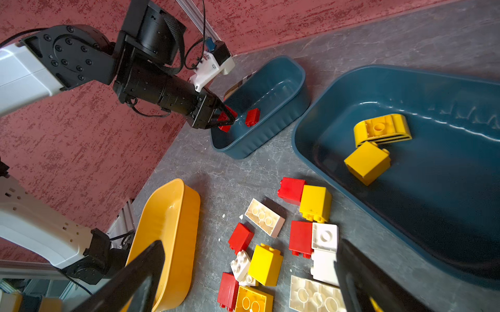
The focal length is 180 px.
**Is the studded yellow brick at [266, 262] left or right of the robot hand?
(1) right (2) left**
1

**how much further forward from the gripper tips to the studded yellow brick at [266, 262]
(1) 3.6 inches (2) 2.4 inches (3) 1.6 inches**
1

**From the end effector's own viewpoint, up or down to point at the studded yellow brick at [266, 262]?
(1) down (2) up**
1

